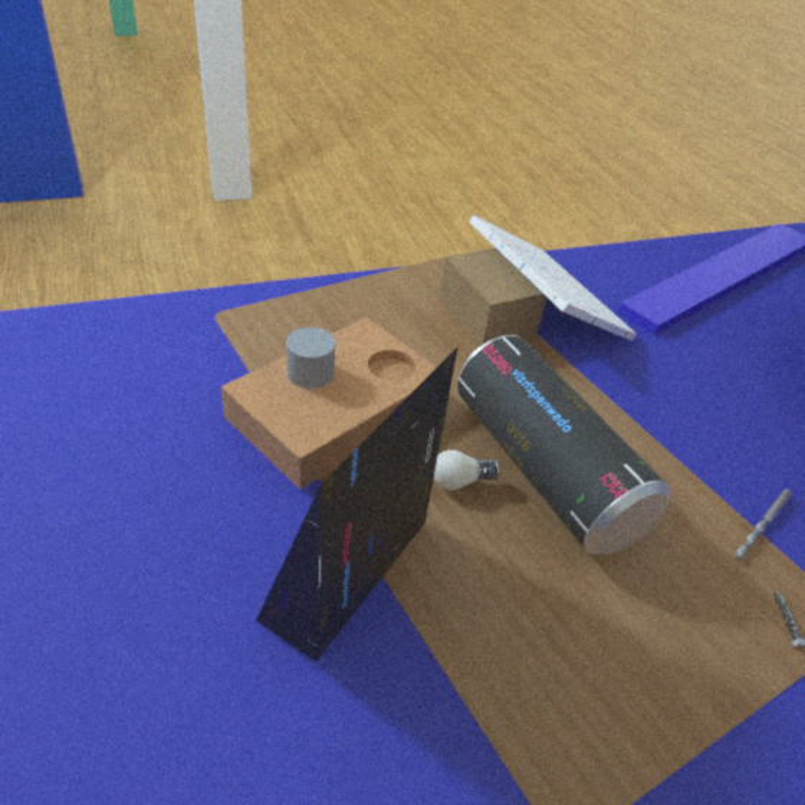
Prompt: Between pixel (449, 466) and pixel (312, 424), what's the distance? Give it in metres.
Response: 0.079 meters

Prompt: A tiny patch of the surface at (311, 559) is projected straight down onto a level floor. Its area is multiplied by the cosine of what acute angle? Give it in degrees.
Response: 90 degrees

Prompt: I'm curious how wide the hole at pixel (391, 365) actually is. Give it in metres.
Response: 0.030 meters

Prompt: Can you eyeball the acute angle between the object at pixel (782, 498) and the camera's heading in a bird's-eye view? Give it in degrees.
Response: 40 degrees

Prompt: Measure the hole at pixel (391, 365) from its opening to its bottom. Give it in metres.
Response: 0.007 meters

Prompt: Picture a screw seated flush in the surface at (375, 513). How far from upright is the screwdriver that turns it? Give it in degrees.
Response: 90 degrees

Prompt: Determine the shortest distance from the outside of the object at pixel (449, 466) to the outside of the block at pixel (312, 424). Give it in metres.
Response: 0.039 meters

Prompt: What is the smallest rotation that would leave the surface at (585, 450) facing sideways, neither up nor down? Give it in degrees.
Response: 67 degrees

